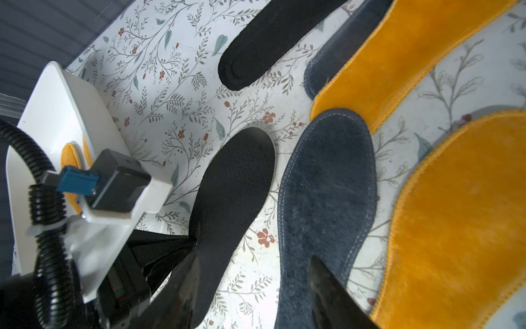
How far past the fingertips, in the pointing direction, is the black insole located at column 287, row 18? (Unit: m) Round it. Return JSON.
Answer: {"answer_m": 0.19}
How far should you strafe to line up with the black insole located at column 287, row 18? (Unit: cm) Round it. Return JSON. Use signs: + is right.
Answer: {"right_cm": 4}
